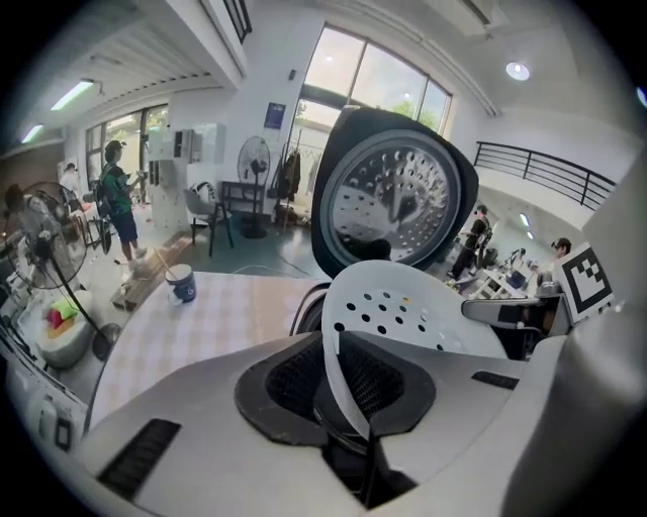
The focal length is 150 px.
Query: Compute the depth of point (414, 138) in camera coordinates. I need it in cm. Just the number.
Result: 14.6
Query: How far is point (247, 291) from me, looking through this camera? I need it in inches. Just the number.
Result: 17.2
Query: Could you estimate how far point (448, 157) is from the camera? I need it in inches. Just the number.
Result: 6.2
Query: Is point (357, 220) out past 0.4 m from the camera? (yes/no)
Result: No
